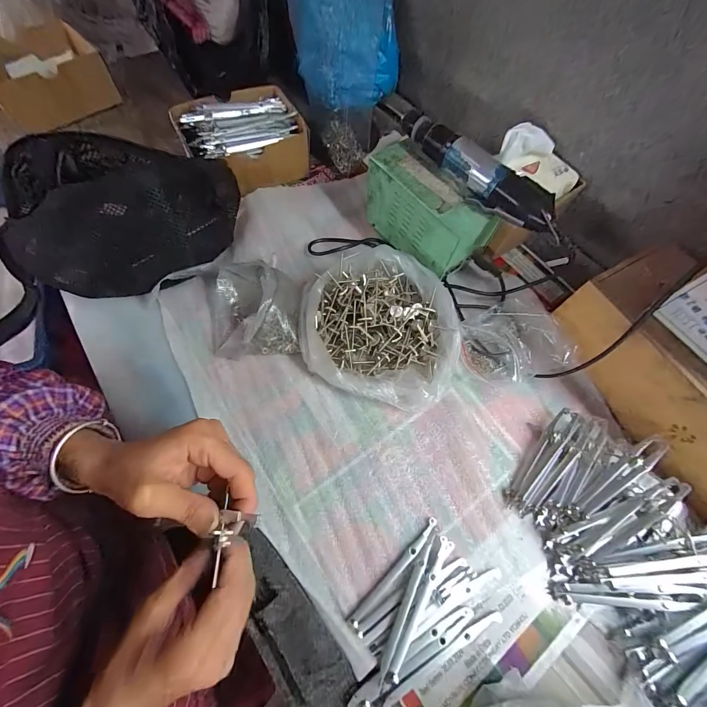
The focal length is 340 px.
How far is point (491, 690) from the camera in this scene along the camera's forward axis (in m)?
0.277

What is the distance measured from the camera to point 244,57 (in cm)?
55.4

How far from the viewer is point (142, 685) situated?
210mm

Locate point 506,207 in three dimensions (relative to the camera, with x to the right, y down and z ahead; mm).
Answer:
(166, -158, 372)

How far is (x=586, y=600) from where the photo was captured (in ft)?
1.027

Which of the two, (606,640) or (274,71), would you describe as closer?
(606,640)

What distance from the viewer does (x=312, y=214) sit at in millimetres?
488

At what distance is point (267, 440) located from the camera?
0.360 meters

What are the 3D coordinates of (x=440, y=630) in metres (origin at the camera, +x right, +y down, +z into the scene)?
(0.075, 0.242, 0.298)

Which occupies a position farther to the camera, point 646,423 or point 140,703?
point 646,423

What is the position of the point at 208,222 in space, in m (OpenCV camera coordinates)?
(-0.176, -0.159, 0.415)

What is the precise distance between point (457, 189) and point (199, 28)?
475 millimetres

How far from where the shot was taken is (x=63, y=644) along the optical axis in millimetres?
264

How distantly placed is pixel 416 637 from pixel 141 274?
0.462 metres

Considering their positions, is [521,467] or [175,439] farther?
[521,467]

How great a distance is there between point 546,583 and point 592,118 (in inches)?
20.80

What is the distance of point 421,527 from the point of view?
33.6cm

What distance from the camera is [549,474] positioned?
35.3 cm

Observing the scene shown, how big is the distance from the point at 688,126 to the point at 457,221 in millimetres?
259

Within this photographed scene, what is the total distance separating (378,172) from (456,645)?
0.490 meters

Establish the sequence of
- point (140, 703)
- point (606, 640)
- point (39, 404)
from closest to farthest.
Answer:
point (140, 703)
point (39, 404)
point (606, 640)

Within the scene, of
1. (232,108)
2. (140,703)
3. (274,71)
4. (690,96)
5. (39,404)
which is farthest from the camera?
(274,71)

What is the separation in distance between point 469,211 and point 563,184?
16.7 centimetres
